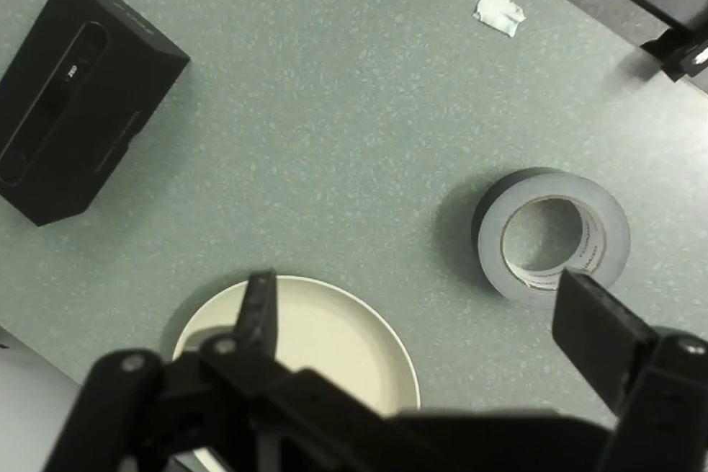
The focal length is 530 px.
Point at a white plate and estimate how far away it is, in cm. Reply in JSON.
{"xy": [336, 339], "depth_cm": 53.9}
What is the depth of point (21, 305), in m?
0.601
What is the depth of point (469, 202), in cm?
49.3
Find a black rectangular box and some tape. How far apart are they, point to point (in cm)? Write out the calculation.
Black rectangular box: at (96, 66), depth ≈ 45.6 cm
Tape: at (531, 185), depth ≈ 42.9 cm
Gap in the image plane ≈ 37.9 cm
Depth gap = 45.6 - 42.9 = 2.7 cm
Distance = sqrt(gap in the image plane^2 + depth gap^2) = sqrt(37.9^2 + 2.7^2) = 38.0 cm
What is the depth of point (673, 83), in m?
0.442
